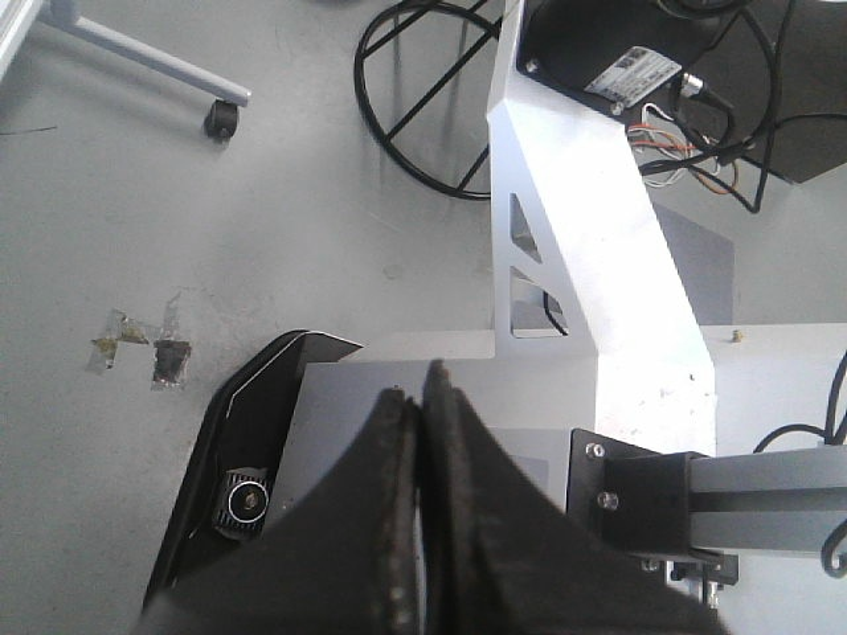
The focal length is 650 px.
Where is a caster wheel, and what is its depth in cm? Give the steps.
Pixel: (221, 119)
Endpoints: (213, 138), (231, 103)
Apparent span = sqrt((231 - 213)^2 + (138 - 103)^2) = 39 px
Actual span: about 7.3 cm
Distance = focal length * actual span / apparent span = 650 * 7.3 / 39 = 121.7 cm
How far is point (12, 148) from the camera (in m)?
1.018
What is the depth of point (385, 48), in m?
1.446
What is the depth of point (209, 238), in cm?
112.0
